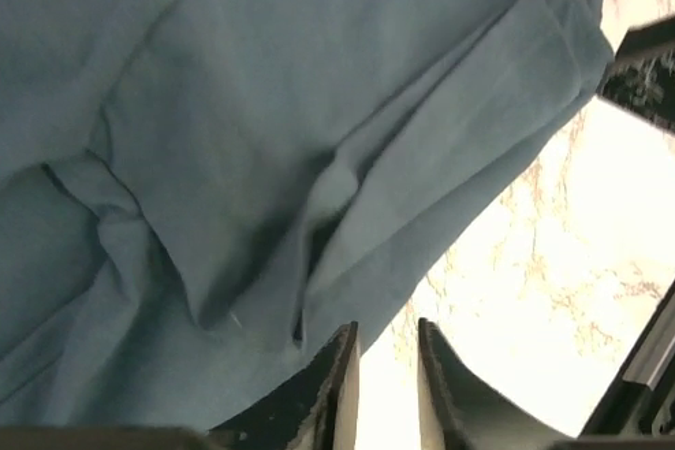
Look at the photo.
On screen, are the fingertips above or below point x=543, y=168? Below
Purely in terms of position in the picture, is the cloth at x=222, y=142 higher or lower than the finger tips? Higher
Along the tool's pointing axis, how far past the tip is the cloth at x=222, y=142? 2.5 inches
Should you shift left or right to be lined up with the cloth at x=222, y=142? Left
